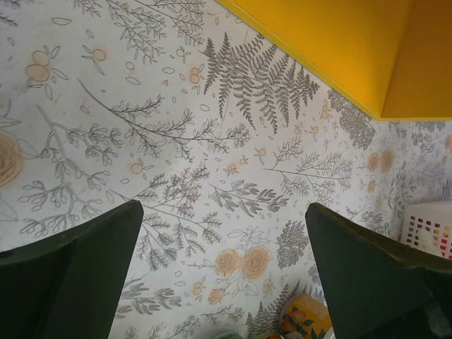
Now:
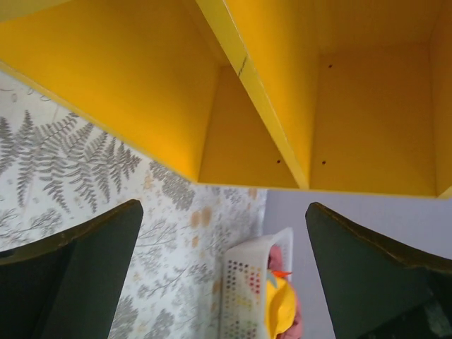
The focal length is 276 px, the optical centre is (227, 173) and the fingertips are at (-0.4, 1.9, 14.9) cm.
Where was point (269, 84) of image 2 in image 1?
out of view
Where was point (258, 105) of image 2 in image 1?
out of view
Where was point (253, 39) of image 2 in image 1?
out of view
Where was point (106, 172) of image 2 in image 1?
[287, 96]
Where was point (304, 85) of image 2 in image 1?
out of view
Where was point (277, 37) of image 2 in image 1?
out of view
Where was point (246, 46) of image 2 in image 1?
out of view
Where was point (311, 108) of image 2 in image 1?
out of view
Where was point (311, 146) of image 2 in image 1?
out of view
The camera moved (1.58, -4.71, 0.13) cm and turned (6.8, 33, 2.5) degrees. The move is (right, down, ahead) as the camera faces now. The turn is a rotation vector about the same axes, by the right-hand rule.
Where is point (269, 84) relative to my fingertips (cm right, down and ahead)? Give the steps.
Same point in image 1: out of view, so can't triangulate
Estimated depth: about 18.4 cm
Right of the camera = (x - centre x) * depth / focal length = (269 - 227) * 18.4 / 276 = 2.8 cm
Down from the camera = (y - centre y) * depth / focal length = (84 - 173) * 18.4 / 276 = -5.9 cm
From the fingertips = (right, down, depth) - fingertips = (2.8, -5.9, 18.4) - (-0.4, 1.9, 14.9) = (3.2, -7.8, 3.5) cm
Between the fingers? no
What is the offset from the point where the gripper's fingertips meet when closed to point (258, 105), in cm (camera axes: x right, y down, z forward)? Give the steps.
Same point in image 1: out of view, so can't triangulate
Estimated depth: about 19.3 cm
Right of the camera = (x - centre x) * depth / focal length = (258 - 227) * 19.3 / 276 = 2.2 cm
Down from the camera = (y - centre y) * depth / focal length = (105 - 173) * 19.3 / 276 = -4.8 cm
From the fingertips = (right, down, depth) - fingertips = (2.2, -4.8, 19.3) - (-0.4, 1.9, 14.9) = (2.6, -6.7, 4.4) cm
Between the fingers? no
